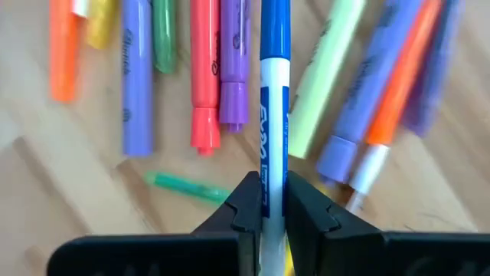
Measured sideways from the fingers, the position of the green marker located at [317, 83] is 1.0 in to the right.
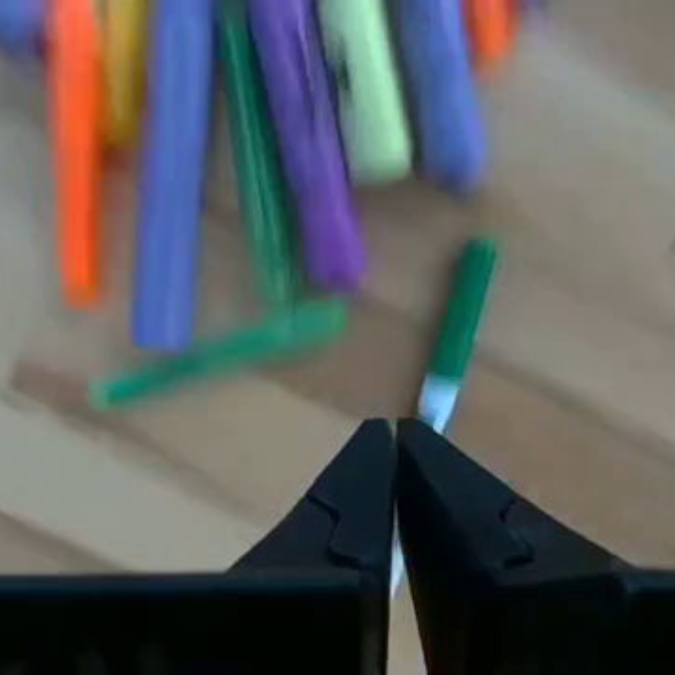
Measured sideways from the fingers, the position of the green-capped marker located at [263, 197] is 1.3 in to the left.
